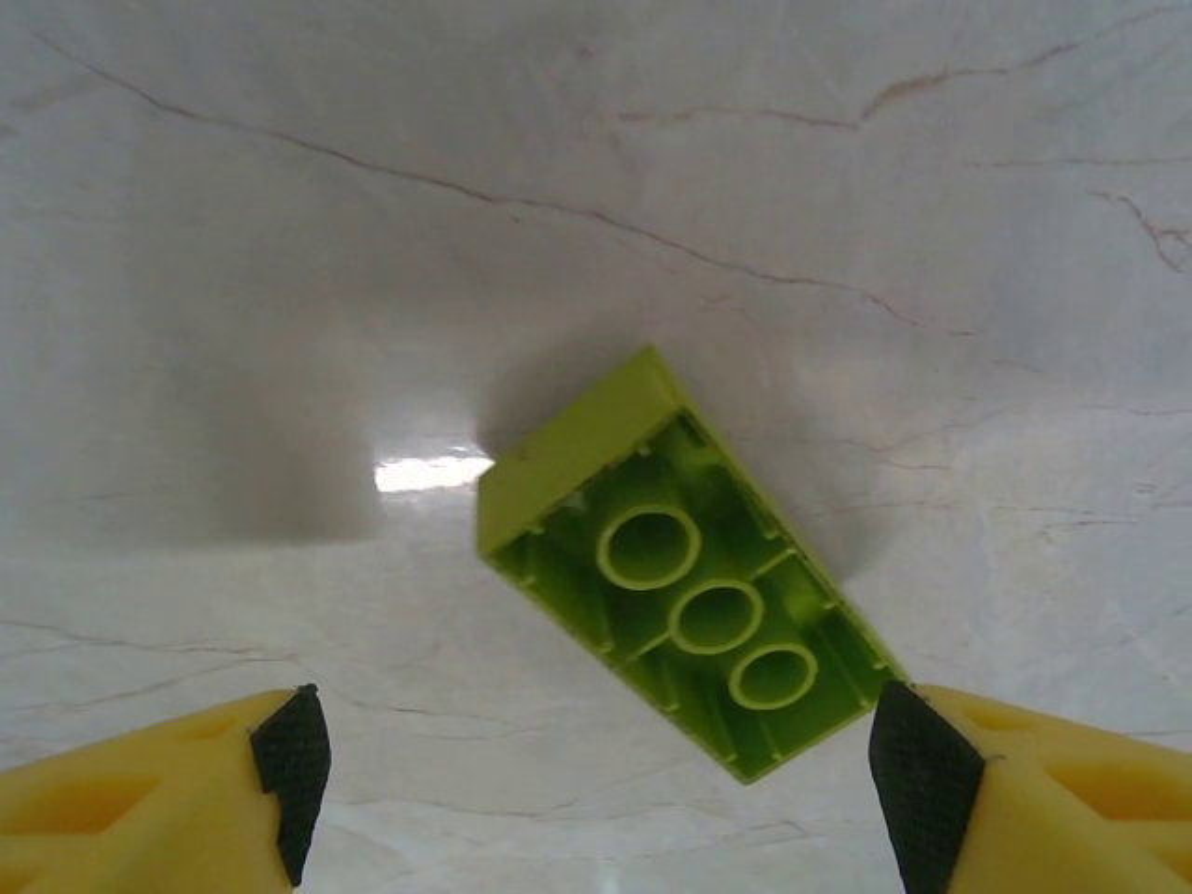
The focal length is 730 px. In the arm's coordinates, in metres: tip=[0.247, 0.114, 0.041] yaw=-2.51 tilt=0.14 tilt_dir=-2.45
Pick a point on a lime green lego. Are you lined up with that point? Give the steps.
Lime green lego: pixel (623, 516)
Going straight down, the gripper lands at: (589, 679)
Offset right in the image ≈ 0.005 m
Offset up in the image ≈ 0.025 m
Image right, in the arm's axes = (cos(yaw), sin(yaw)) = (cos(-2.51), sin(-2.51)) = (-0.807, -0.590)
Image up, in the arm's axes = (-sin(yaw), cos(yaw)) = (0.590, -0.807)
Move = offset right × image right + offset up × image up = 0.005 × (-0.807, -0.590) + 0.025 × (0.590, -0.807) = (0.011, -0.023) m
New position = tip + move = (0.247, 0.114) + (0.011, -0.023) = (0.258, 0.091) m
Distance to move = √(0.011² + (-0.023)²) = 0.025 m
Lined up (within 0.02 m)? 0.025 ≥ 0.02, so no
